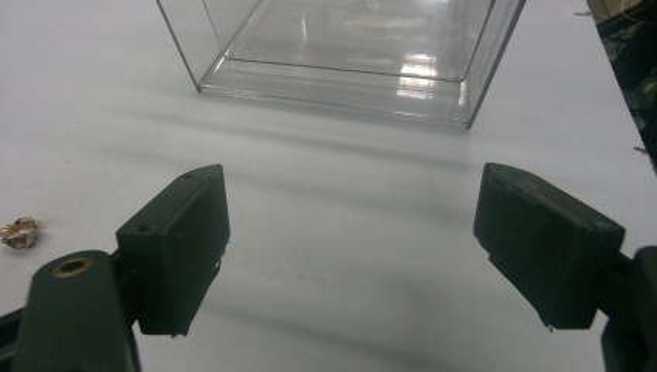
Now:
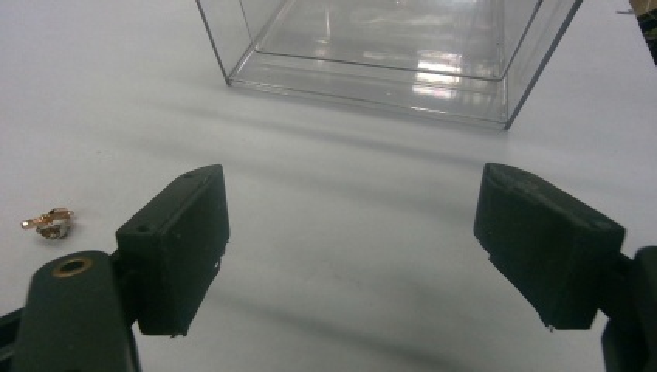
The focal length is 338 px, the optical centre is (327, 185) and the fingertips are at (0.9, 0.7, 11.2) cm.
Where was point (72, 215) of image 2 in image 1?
[39, 224]
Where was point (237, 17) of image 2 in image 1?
[205, 24]
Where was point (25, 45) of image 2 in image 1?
out of view
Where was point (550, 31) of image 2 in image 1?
[502, 31]
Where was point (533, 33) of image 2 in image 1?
[489, 33]
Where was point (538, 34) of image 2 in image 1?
[494, 35]
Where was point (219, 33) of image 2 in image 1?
[186, 40]
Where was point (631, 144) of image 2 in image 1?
[585, 140]
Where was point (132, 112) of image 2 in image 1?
[102, 121]
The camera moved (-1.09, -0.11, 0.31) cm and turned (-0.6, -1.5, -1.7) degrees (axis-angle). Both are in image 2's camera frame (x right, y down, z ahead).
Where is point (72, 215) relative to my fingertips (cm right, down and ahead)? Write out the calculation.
In image 1: (39, 224)
Lens distortion: small
Without the rotation = (39, 224) rotated by (0.6, 1.5, 1.7) degrees = (53, 211)
Disparity in x = 53 − 72 = -19 px
Pixels from centre = 53 − 327 = -274 px
Depth = (focal length × move right − pixels from centre × move ahead) / disparity = (338 × (-1.09) − (-274) × 0.31) / (-19) = (-368.42 − (-84.94)) / (-19) = -283.48 / (-19) = 14.9 cm
Right of the camera ≈ -11.4 cm
Down from the camera ≈ 1.3 cm
Offset = (right, down, depth) − fingertips = (-11.4, 1.3, 14.9) − (0.9, 0.7, 11.2) = (-12.3, 0.6, 3.7) cm
Between the fingers? no
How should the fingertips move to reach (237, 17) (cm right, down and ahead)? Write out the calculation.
In image 1: (205, 24)
Lens distortion: small
Without the rotation = (205, 24) rotated by (0.6, 1.5, 1.7) degrees = (219, 18)
Disparity in x = 219 − 237 = -18 px
Pixels from centre = 219 − 327 = -108 px
Depth = (focal length × move right − pixels from centre × move ahead) / disparity = (338 × (-1.09) − (-108) × 0.31) / (-18) = (-368.42 − (-33.48)) / (-18) = -334.94 / (-18) = 18.6 cm
Right of the camera = (x − centre x) × depth / focal length = (237 − 327) × 18.6 / 338 = -5.0 cm
Down from the camera = (y − centre y) × depth / focal length = (17 − 185) × 18.6 / 338 = -9.2 cm
Offset = (right, down, depth) − fingertips = (-5.0, -9.2, 18.6) − (0.9, 0.7, 11.2) = (-5.9, -9.9, 7.4) cm
Between the fingers? no
